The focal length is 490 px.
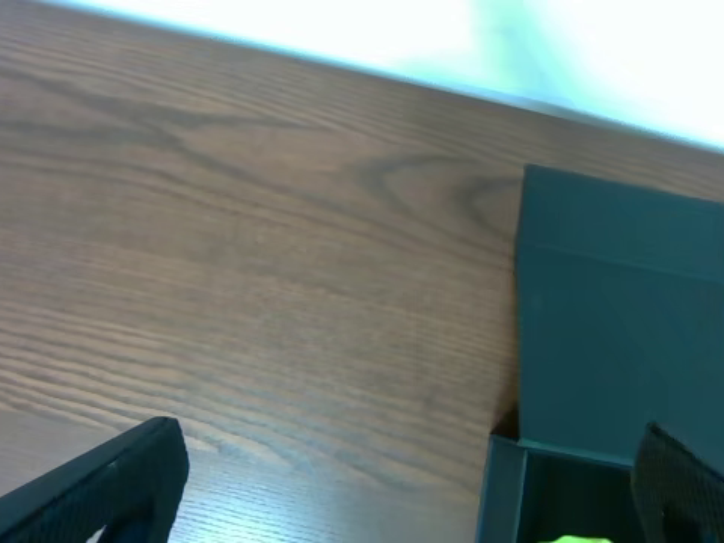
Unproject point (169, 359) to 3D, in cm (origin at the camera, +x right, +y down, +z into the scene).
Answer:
(-15.3, 7.1, 40.8)

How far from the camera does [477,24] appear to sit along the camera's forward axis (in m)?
0.400

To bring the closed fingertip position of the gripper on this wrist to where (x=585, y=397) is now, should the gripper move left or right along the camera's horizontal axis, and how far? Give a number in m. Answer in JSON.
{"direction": "right", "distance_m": 0.151}

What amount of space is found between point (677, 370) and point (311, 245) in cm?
31.0

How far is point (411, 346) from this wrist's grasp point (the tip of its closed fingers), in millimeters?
315

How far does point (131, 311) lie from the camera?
41.8 centimetres

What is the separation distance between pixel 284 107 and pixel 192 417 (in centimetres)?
27.9

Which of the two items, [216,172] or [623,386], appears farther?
[216,172]

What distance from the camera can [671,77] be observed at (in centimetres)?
39.6

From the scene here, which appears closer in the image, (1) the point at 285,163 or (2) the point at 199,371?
(2) the point at 199,371

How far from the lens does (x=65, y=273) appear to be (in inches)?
16.77

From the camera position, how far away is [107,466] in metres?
0.077

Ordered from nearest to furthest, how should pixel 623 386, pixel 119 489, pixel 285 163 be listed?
pixel 119 489 → pixel 623 386 → pixel 285 163

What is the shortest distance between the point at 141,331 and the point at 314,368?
0.473 ft

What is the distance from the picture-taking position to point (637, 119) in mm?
450

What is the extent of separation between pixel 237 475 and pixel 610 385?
0.951 feet

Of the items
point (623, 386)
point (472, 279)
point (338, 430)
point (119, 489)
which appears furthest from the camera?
point (472, 279)

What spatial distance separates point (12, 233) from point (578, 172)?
19.55 inches

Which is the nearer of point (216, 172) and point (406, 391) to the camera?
point (406, 391)

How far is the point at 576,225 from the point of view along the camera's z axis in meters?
0.428

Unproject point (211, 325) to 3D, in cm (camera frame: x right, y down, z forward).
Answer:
(-12.2, 4.4, 41.4)

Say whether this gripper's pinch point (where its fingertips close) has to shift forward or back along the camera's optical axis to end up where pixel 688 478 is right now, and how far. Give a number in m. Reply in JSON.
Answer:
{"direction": "back", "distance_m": 0.023}

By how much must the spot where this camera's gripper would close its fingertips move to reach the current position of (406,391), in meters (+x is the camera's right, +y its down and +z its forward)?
(0.029, 0.064, 0.304)

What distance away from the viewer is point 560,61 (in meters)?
0.412

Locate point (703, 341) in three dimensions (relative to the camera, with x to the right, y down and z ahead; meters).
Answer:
(0.278, 0.057, 0.372)

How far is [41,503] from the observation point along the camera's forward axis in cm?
6.6

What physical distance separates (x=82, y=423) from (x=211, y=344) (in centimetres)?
11.2
